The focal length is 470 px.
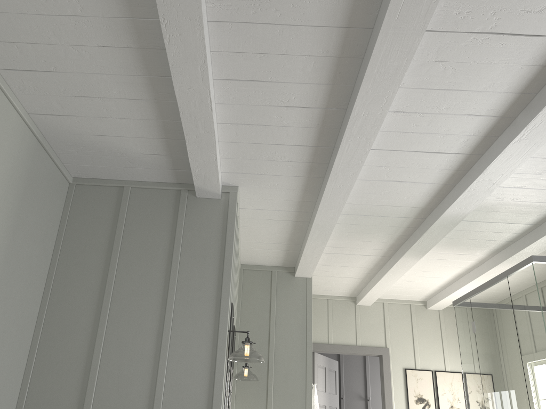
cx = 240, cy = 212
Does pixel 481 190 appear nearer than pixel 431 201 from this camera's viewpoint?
Yes

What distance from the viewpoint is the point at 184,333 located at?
288 cm

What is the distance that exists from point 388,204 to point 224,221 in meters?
1.19

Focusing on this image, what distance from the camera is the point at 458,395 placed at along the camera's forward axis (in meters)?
5.30

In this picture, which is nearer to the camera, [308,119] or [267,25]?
[267,25]

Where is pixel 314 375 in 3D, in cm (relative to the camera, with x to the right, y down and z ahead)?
(86, 190, 546)

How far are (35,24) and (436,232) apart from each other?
2970mm

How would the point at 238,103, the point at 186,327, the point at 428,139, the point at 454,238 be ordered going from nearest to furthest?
the point at 238,103
the point at 428,139
the point at 186,327
the point at 454,238

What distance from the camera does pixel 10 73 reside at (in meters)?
2.32

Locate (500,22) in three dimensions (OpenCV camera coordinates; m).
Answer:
(1.03, -0.74, 1.85)

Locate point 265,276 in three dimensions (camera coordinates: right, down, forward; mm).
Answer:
(259, 662, 4846)

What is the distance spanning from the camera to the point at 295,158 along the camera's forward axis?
2884mm

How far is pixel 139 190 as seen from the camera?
129 inches

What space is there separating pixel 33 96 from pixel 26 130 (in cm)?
26

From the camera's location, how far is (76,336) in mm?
2874

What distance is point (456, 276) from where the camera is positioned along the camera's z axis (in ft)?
15.7

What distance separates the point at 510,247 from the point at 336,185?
6.46ft

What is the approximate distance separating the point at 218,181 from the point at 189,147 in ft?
1.37

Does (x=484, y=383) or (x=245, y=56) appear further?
(x=484, y=383)

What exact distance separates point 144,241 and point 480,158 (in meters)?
2.13

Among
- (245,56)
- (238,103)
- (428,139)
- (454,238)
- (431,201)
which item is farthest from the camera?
(454,238)

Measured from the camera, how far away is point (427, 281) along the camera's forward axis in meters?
5.03

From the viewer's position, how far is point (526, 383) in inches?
116
